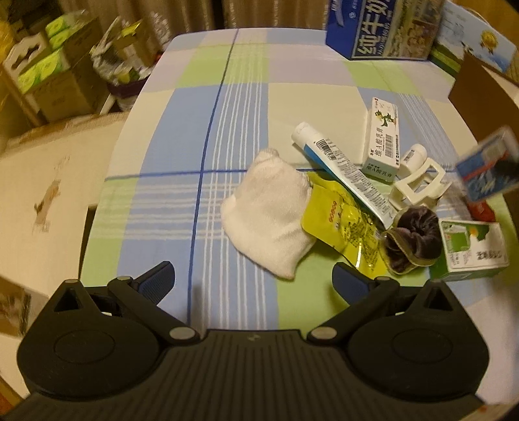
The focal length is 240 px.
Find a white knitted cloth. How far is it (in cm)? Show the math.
Position in the image: (262, 215)
Edge pixels: (246, 255), (306, 174)
Apparent size = √((306 - 246)² + (255 - 174)²) = 101 px
Physical size ≈ 7.9 cm
Depth = focal length · physical size / apparent size = 240 · 7.9 / 101 = 18.8 cm
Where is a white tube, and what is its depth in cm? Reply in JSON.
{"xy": [319, 148], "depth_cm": 23.2}
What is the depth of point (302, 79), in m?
0.343
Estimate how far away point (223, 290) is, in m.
0.190
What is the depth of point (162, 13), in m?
1.038
